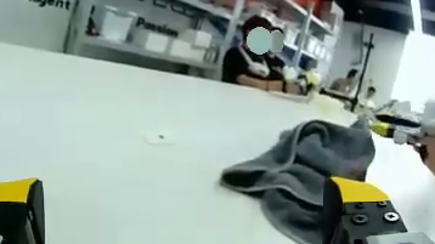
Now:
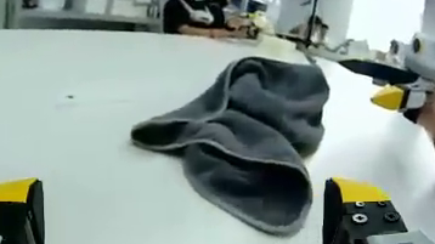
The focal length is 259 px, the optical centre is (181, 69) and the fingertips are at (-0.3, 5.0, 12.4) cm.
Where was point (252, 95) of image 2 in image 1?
[315, 152]
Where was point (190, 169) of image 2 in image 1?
[267, 208]
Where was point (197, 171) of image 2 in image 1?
[273, 210]
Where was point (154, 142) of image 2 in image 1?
[239, 184]
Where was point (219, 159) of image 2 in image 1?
[291, 201]
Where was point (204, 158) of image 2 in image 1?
[280, 200]
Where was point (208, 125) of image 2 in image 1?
[281, 174]
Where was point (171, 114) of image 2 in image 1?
[250, 163]
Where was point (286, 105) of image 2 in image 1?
[342, 163]
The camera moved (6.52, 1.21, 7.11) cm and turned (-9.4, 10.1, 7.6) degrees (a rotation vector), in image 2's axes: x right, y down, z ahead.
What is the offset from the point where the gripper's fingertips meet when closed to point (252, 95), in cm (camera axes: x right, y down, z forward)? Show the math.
Same point in image 1: (315, 152)
Lens distortion: too large to triangulate
Depth by eye ≈ 34.0 cm
Right of the camera ≈ 9.5 cm
Down from the camera ≈ 3.5 cm
Offset = (right, down, depth) - fingertips = (9.5, 3.5, 34.0) - (-0.3, 5.0, 12.4) = (9.8, -1.5, 21.6) cm
Between the fingers? no
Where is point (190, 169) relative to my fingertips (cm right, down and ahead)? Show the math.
Same point in image 1: (267, 208)
Lens distortion: too large to triangulate
Depth by eye ≈ 24.5 cm
Right of the camera ≈ 0.8 cm
Down from the camera ≈ 10.0 cm
Offset = (right, down, depth) - fingertips = (0.8, 10.0, 24.5) - (-0.3, 5.0, 12.4) = (1.1, 5.0, 12.1) cm
Between the fingers? no
